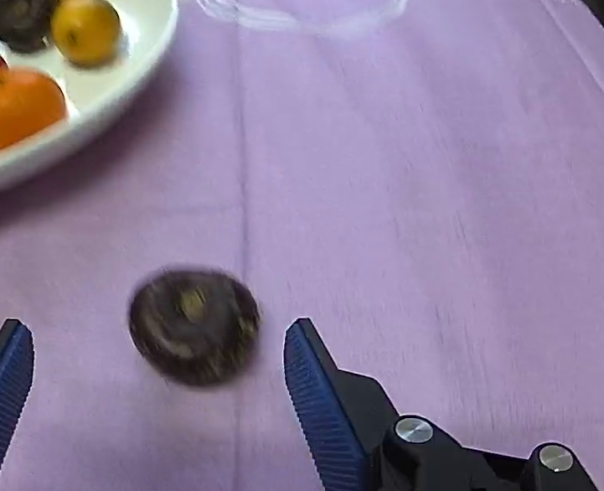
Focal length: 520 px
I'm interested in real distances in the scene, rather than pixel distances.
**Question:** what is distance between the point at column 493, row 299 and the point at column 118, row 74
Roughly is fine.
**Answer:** About 21 centimetres apart.

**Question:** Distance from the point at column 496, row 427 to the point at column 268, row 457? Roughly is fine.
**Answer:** Roughly 8 centimetres.

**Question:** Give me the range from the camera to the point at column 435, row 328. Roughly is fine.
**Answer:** It's roughly 18 centimetres from the lens.

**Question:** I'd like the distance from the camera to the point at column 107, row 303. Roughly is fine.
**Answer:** It's 18 centimetres away.

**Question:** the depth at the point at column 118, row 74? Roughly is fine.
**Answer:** That's 24 centimetres.

